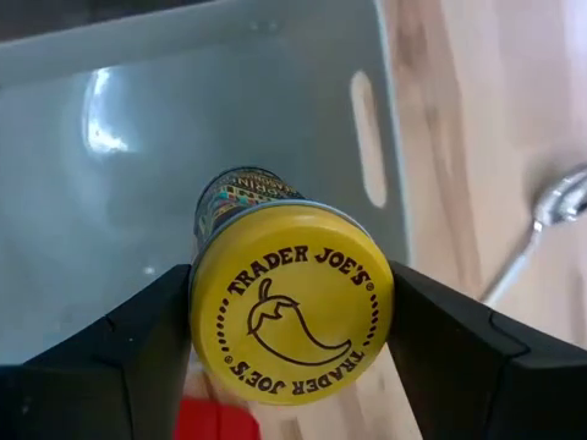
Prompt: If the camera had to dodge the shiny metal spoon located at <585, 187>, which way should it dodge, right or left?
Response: Left

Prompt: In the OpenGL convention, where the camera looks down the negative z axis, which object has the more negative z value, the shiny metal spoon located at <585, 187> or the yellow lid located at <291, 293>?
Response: The shiny metal spoon

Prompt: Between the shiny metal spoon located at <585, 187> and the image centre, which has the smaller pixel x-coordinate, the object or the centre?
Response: The centre

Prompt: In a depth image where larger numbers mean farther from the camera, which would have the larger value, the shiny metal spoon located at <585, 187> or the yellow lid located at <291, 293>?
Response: The shiny metal spoon

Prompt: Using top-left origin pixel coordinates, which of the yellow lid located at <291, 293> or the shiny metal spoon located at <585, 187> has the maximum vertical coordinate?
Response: The yellow lid

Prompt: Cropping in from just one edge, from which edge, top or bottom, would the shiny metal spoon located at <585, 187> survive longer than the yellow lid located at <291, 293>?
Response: Bottom

